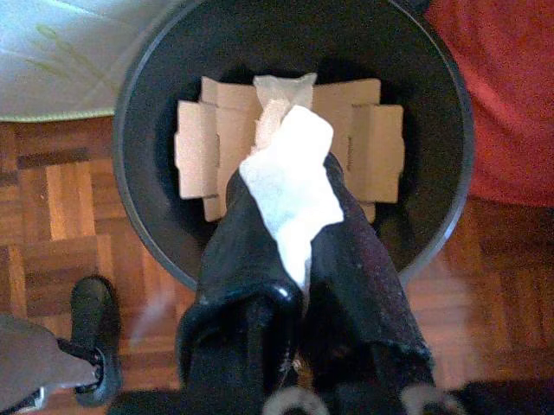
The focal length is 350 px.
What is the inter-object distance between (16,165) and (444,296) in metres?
0.737

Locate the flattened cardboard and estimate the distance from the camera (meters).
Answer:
(376, 143), 0.350 meters

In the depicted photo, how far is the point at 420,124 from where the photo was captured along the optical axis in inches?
12.41

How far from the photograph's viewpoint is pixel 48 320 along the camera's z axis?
57.3 cm

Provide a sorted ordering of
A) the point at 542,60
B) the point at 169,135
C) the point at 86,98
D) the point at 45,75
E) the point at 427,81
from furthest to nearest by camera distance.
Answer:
the point at 86,98
the point at 45,75
the point at 169,135
the point at 427,81
the point at 542,60

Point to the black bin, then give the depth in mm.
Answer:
(139,225), 278 mm

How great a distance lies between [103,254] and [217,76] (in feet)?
1.215

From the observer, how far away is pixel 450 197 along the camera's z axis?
28.0cm

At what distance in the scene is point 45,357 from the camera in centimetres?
36.4

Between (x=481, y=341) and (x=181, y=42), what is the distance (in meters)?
0.606

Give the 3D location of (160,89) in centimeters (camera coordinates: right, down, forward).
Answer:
(-10.1, -10.4, 31.4)

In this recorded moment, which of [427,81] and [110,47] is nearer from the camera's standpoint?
[427,81]

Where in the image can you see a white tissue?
(294, 186)

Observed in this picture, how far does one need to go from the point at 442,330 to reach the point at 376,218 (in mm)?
309

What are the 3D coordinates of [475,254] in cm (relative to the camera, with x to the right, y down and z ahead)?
(32.9, 8.2, 55.9)

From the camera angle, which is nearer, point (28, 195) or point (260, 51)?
point (260, 51)

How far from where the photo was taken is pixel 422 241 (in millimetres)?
286

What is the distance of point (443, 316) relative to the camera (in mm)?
556

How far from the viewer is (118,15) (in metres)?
0.321

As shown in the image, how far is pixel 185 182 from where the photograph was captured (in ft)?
1.184
